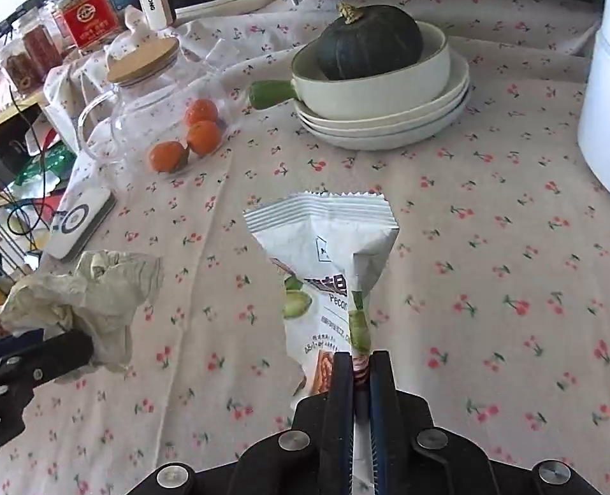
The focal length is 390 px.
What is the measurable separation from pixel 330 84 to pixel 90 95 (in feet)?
1.485

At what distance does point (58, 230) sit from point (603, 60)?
547 millimetres

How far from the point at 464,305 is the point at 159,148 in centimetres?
33.6

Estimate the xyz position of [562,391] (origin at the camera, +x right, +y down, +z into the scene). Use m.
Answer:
(0.146, 0.083, 0.179)

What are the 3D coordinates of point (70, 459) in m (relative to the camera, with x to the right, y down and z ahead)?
(-0.190, 0.158, 0.233)

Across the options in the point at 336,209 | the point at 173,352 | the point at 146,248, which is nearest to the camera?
the point at 336,209

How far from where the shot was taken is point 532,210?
265 millimetres

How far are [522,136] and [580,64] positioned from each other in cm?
16.5

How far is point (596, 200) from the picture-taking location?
257mm

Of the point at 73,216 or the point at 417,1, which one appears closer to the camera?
the point at 417,1

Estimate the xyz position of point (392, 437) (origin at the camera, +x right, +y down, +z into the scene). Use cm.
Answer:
(1.7, 3.9, 7.2)

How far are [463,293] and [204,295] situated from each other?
0.622ft

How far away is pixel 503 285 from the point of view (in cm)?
23.2

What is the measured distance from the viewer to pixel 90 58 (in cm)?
50.9

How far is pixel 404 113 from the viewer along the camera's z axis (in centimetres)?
29.4

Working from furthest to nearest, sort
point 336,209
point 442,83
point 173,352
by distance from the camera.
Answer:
point 442,83 → point 173,352 → point 336,209

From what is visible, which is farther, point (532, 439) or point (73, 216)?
point (73, 216)

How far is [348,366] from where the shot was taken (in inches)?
4.26

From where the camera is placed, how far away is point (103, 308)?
0.172m

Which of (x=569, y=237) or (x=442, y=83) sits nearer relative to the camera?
(x=569, y=237)

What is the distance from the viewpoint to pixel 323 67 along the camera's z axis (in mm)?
335

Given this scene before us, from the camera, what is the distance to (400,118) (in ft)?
0.978

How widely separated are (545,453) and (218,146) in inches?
15.88
